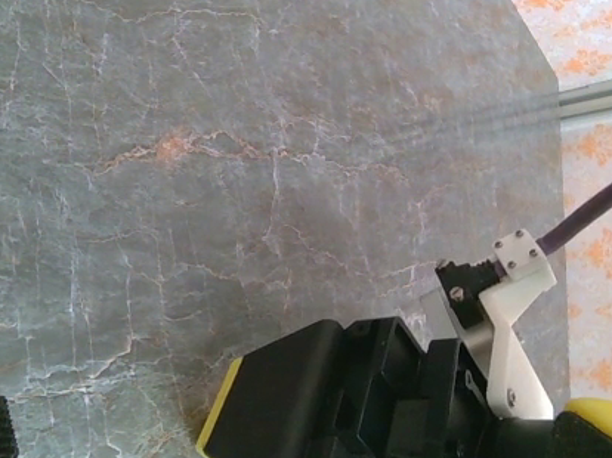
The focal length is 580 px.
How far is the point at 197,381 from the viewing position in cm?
21.9

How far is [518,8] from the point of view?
0.624m

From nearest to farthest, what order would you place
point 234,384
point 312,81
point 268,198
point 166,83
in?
point 234,384
point 166,83
point 268,198
point 312,81

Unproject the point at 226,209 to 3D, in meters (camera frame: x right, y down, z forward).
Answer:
(-0.033, -0.008, 0.241)

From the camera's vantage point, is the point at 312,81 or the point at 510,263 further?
the point at 312,81

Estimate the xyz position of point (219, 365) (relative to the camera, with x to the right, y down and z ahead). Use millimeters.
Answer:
(-34, 54, 229)

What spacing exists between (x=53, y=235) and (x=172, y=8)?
106 millimetres

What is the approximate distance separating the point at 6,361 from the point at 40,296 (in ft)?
0.068

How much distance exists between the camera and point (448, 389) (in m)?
0.174

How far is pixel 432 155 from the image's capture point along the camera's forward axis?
0.409m

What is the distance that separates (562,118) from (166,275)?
27.51 inches

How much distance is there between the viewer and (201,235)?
0.748 feet

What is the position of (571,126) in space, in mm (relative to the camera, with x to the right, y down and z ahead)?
(344, -134, 769)

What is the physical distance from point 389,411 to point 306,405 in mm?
25

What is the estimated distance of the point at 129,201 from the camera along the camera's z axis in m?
0.202

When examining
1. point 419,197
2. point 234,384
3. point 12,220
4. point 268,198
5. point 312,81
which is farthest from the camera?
point 419,197

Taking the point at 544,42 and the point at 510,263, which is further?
the point at 544,42

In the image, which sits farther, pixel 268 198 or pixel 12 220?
pixel 268 198

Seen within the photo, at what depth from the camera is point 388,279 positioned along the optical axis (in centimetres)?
34.3

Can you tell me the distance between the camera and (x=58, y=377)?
0.574ft

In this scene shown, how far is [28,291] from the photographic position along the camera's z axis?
16.9cm

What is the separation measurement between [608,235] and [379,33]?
48.3cm

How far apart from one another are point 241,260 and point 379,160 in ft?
0.445
